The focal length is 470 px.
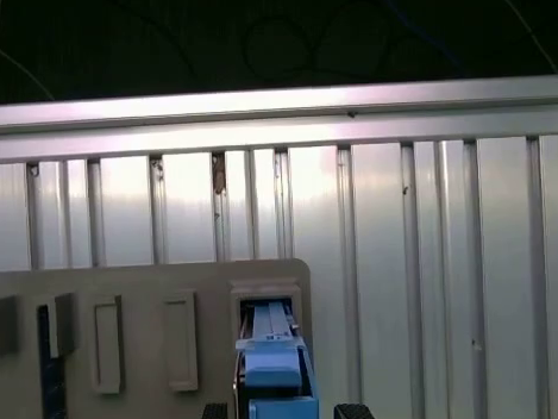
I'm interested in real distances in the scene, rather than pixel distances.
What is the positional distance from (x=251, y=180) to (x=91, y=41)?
1.033m

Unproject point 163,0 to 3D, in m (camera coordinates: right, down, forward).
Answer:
(-0.280, -0.505, 1.159)

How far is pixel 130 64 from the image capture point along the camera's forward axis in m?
1.148

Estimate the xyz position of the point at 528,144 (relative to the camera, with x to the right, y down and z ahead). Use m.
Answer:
(0.159, -0.041, 0.312)

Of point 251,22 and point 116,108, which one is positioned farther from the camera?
point 251,22

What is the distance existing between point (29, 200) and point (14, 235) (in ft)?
0.078

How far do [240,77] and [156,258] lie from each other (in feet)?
3.029

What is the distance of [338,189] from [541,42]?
1126 millimetres

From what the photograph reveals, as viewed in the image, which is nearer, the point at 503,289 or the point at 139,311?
the point at 139,311

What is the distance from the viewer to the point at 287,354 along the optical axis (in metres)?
0.148

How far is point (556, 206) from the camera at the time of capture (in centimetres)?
30.7

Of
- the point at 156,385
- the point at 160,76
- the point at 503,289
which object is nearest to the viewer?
the point at 156,385

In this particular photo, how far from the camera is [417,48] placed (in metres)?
1.167

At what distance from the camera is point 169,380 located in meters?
0.274

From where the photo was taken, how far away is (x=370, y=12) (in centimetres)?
116.7

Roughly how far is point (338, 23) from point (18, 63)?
0.786m

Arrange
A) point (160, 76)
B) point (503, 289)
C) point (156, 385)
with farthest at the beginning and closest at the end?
point (160, 76)
point (503, 289)
point (156, 385)

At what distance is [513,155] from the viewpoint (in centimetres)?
30.8

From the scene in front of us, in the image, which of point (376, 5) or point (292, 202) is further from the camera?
point (376, 5)

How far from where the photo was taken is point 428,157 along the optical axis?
1.004ft

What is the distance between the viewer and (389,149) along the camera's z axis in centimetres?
30.5

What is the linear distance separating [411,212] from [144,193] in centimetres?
17.0

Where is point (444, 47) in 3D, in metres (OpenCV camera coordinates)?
(0.393, -0.385, 1.169)
